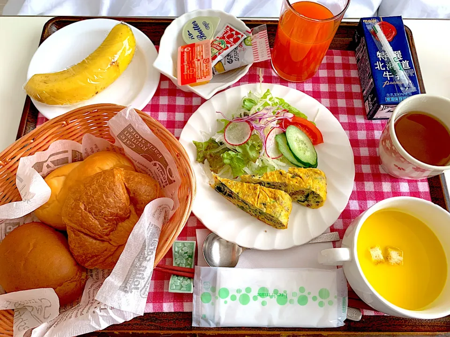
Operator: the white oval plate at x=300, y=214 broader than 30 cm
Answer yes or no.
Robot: No
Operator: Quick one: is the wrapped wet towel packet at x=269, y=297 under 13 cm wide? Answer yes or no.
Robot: Yes
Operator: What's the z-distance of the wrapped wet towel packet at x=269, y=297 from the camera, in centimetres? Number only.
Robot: 45.3
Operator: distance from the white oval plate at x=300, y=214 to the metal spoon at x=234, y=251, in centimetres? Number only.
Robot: 8.0
